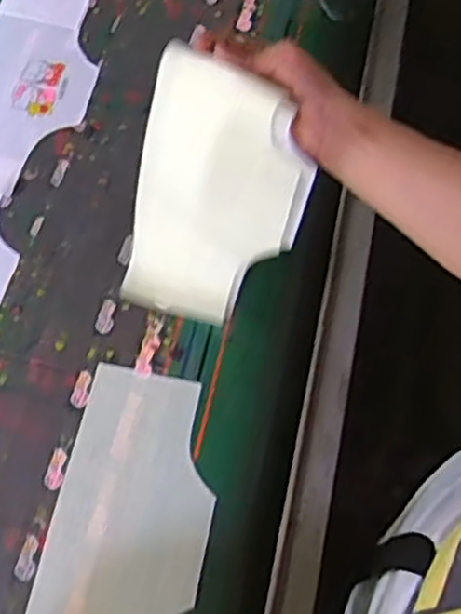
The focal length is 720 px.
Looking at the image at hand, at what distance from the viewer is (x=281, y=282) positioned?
2.191 ft

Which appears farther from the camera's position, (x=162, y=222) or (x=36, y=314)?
(x=36, y=314)

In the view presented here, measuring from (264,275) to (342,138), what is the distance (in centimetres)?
15.8

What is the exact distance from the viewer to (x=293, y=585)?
2.101ft

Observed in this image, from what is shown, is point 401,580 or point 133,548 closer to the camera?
point 401,580

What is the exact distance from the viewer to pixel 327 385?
685 millimetres

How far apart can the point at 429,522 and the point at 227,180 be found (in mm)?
318

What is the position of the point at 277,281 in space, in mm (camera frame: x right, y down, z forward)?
(42, -25, 668)

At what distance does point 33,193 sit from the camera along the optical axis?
764 millimetres

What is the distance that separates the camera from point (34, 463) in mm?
653

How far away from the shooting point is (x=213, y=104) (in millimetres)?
554

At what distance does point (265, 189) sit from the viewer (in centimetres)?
60.4

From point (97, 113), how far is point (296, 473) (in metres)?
0.45

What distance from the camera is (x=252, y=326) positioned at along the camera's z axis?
26.54 inches

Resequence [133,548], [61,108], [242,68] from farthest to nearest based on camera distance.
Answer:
[61,108] > [133,548] > [242,68]

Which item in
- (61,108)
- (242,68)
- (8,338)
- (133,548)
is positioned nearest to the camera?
(242,68)

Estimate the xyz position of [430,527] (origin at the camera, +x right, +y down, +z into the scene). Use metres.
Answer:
(0.153, 0.168, 0.578)

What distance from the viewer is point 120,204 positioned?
0.75 metres

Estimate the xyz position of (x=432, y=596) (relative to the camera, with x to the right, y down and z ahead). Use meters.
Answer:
(0.130, 0.187, 0.489)

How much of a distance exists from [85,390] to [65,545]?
13.9cm

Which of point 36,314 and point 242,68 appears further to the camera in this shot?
point 36,314

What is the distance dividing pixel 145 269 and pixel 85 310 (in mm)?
94

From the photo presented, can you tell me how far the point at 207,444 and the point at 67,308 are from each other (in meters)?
0.19
